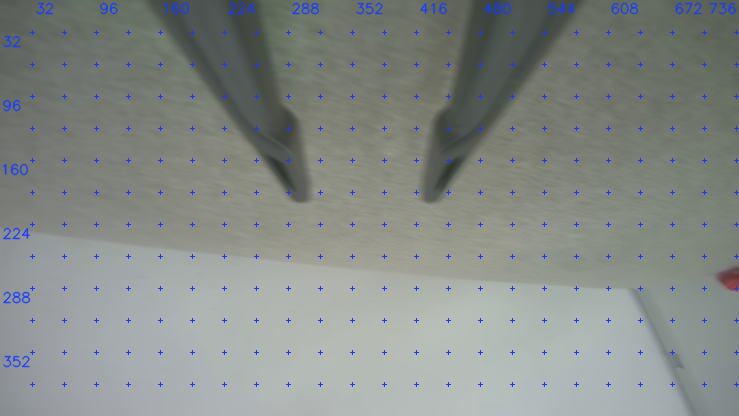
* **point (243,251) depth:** 0.249 meters
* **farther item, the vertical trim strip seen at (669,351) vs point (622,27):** the vertical trim strip seen at (669,351)
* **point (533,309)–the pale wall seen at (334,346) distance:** 0.412 meters
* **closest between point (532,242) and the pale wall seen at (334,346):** point (532,242)
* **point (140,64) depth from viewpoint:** 0.094 meters
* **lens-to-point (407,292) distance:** 0.489 meters
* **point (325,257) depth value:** 0.262 meters
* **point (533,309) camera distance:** 0.563 meters
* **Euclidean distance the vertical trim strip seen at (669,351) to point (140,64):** 1.002 meters
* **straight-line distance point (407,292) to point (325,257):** 0.269 meters
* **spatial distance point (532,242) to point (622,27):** 0.167 meters
